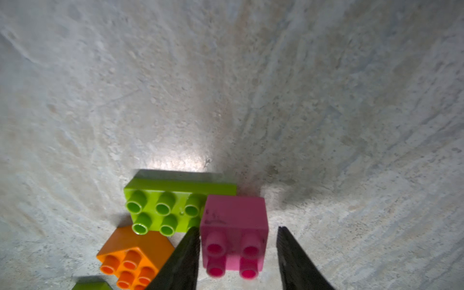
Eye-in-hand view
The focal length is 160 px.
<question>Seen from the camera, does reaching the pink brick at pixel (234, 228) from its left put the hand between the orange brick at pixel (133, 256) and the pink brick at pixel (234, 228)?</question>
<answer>Yes.</answer>
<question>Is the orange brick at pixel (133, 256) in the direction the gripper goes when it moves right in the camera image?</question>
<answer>No.</answer>
